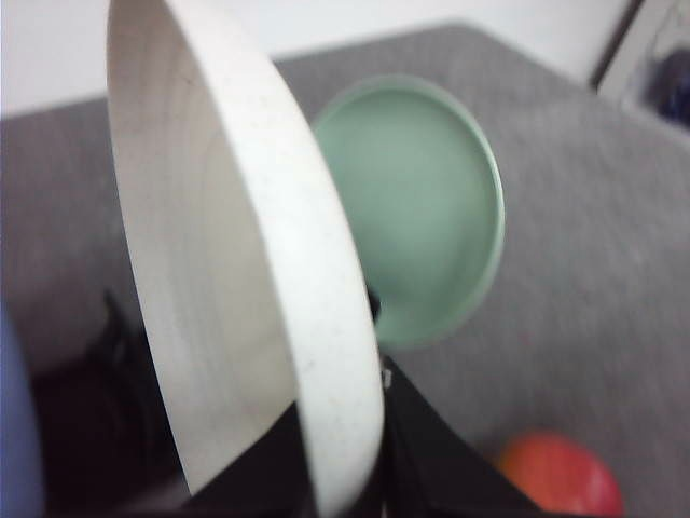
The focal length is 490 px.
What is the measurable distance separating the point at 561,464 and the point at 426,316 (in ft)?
0.419

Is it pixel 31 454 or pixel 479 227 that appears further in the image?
pixel 479 227

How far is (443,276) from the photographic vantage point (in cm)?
36.2

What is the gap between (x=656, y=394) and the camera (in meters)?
0.423

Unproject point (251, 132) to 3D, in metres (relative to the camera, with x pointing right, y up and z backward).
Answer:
(-0.017, 0.020, -0.077)

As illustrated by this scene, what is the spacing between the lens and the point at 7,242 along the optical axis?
438mm

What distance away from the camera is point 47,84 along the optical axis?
56.5 cm

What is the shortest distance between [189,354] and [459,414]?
23.6cm

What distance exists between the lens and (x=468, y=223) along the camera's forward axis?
348 millimetres

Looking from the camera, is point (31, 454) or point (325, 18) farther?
point (325, 18)

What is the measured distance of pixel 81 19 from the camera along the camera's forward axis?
1.772ft

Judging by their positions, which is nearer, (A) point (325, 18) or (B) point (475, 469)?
(B) point (475, 469)

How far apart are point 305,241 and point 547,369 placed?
402 millimetres

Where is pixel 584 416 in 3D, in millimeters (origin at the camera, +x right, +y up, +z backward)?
(184, -128, -401)

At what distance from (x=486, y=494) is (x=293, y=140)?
6.3cm

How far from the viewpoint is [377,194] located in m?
0.399

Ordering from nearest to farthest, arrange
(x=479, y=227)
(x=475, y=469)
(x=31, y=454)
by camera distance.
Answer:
(x=475, y=469) < (x=31, y=454) < (x=479, y=227)

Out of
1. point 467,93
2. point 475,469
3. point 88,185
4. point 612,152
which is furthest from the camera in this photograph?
point 467,93

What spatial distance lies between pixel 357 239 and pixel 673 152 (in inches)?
21.52

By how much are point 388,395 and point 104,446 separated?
29.3 centimetres

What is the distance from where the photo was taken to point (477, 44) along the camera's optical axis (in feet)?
2.819

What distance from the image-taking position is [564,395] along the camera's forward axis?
0.412 meters

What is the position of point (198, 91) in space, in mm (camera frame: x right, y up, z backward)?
(-56, 58, -171)
